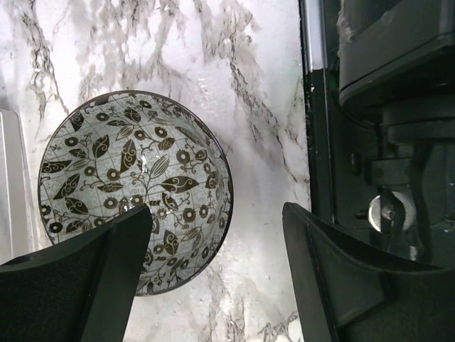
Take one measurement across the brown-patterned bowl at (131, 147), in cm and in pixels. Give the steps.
Real size: about 11.5 cm
Opposite edges: (53, 135), (223, 239)
Size in pixels = sqrt((223 - 53)^2 + (239 - 135)^2) = 199 px
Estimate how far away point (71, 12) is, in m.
0.21
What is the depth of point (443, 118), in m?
0.07
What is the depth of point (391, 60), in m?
0.07
